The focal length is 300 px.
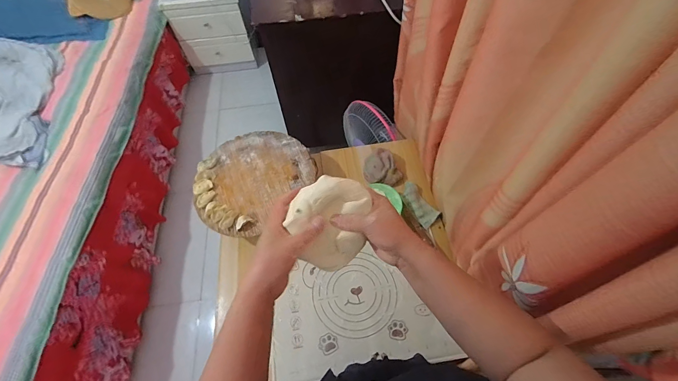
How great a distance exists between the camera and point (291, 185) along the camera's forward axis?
0.89m

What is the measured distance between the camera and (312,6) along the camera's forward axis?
1247mm

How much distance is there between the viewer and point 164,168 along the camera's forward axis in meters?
1.61

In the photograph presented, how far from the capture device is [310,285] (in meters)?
0.85

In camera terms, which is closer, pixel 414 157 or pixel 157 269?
pixel 414 157

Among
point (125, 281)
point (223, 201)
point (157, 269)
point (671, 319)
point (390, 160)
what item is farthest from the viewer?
point (157, 269)

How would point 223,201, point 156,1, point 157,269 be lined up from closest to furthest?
point 223,201 < point 157,269 < point 156,1

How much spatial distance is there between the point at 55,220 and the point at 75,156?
279 millimetres

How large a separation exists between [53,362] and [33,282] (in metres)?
0.25

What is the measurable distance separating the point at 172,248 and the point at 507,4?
1.60 m

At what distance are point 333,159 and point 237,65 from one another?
1504mm

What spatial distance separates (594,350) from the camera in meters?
0.40

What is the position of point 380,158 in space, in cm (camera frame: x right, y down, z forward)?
(14.2, -11.0, 102.6)

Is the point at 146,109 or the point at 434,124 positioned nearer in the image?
the point at 434,124

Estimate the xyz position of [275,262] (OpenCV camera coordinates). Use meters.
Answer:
(-0.075, 0.085, 0.353)

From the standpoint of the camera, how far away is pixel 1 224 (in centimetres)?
102.6

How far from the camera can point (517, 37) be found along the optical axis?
458mm

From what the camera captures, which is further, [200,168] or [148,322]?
[148,322]

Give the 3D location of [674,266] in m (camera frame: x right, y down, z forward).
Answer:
(0.281, 0.064, 0.252)

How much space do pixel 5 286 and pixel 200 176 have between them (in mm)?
703

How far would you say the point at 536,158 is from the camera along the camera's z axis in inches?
17.21

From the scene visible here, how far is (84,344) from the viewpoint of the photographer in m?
1.01

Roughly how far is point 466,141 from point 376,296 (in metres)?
0.47
